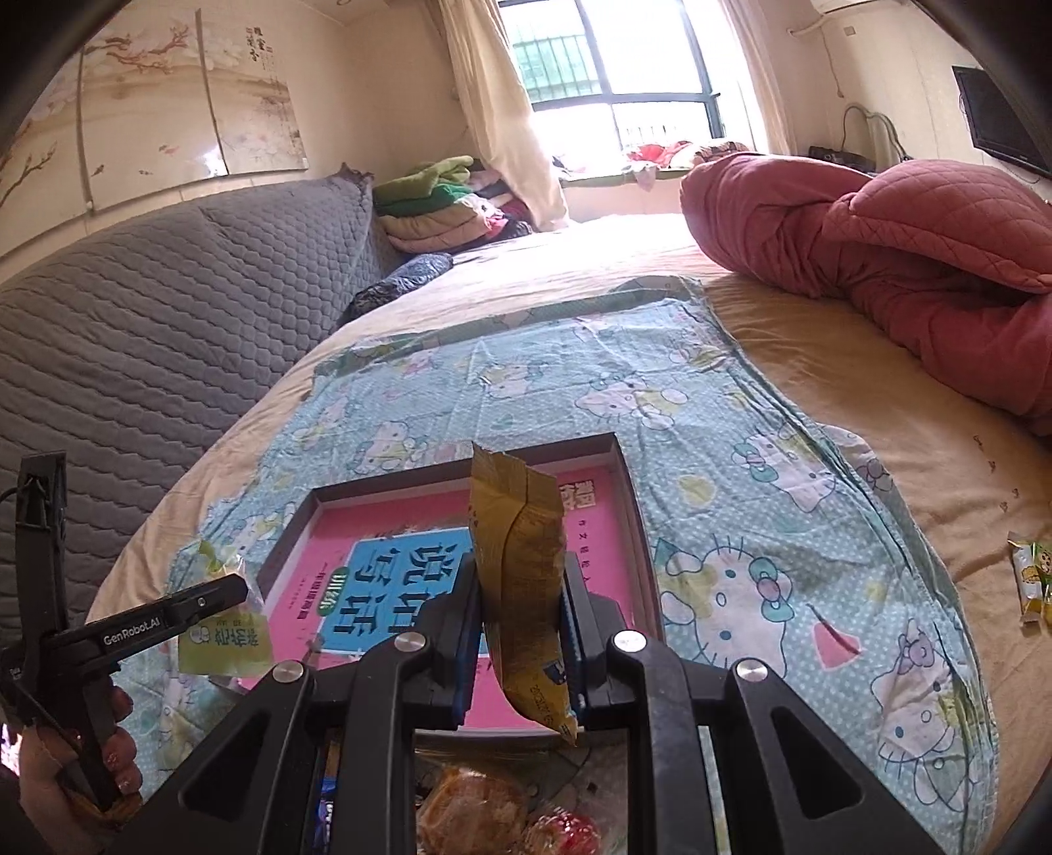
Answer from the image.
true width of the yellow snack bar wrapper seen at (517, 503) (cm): 2.0
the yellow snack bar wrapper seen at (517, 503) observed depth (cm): 9.5
